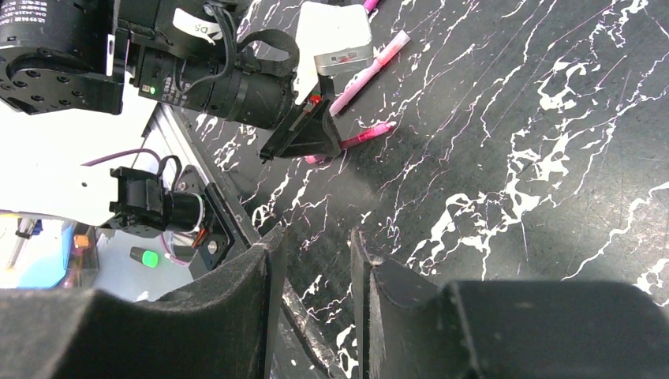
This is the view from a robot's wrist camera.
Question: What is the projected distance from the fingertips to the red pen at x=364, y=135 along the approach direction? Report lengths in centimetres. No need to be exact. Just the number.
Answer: 20

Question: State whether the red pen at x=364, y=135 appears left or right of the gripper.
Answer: right

